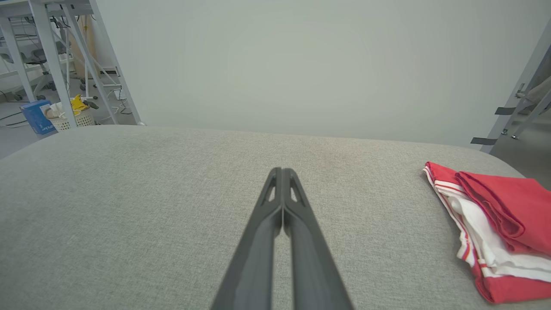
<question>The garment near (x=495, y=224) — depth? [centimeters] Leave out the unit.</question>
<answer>22.1</answer>
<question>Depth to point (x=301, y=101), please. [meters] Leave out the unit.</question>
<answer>0.639</answer>
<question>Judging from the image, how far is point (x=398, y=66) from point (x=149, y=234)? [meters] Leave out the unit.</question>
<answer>0.630</answer>
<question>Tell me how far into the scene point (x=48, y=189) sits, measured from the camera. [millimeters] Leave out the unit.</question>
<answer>321</answer>
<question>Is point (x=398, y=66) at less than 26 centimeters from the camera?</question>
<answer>no</answer>
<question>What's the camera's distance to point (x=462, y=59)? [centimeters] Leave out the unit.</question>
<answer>49.0</answer>
